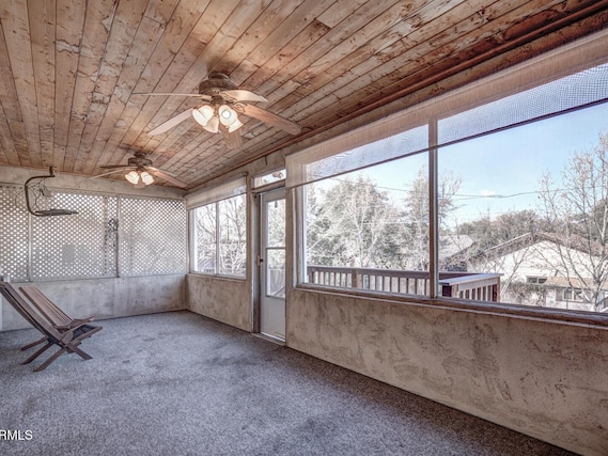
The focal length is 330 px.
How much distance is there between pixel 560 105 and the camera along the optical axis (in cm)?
180

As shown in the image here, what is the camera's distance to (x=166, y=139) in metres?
3.56

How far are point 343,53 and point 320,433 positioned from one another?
2.35 meters

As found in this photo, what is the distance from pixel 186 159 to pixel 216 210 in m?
1.18

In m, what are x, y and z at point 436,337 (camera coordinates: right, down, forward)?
(0.94, 0.78, 2.37)

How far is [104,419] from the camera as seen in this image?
2.17 meters

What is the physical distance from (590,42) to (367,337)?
2386 mm

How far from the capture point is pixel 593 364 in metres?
1.76

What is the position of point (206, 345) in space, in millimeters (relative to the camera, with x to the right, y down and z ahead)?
(-1122, 1353, 3797)

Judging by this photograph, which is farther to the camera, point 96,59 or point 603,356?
point 96,59

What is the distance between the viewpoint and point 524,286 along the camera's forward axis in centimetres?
213

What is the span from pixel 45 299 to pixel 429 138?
448 centimetres

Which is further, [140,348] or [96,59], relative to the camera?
[140,348]

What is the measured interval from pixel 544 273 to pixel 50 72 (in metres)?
3.49

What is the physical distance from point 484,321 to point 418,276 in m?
1.15

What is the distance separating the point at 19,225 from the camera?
469 cm

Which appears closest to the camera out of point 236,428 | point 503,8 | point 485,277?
point 503,8

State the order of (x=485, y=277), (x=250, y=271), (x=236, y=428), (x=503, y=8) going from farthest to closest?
1. (x=250, y=271)
2. (x=485, y=277)
3. (x=236, y=428)
4. (x=503, y=8)

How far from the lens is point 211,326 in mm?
4742

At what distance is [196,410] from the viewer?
2.29 meters

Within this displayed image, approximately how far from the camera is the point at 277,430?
2.04 m

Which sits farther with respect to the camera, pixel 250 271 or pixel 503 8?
pixel 250 271

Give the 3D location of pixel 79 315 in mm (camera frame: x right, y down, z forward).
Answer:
(-3497, 1364, 5090)
